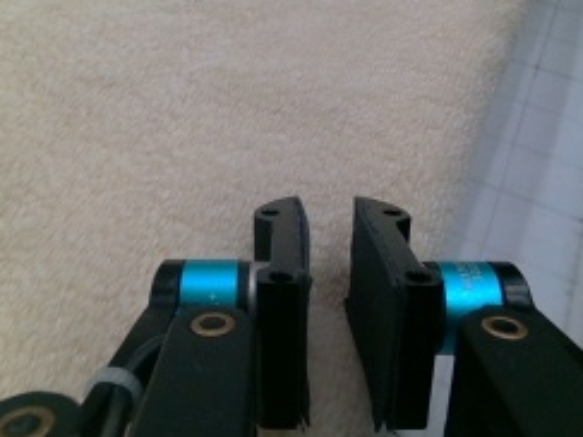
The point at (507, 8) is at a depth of 19.3 centimeters.
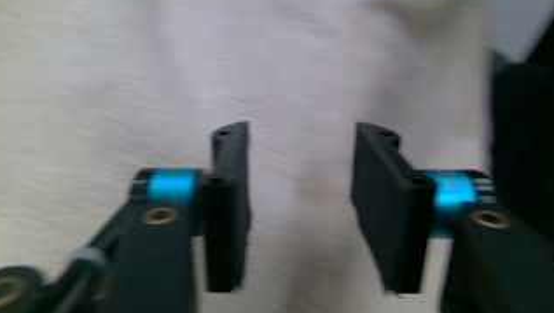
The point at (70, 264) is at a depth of 6.0 centimeters.
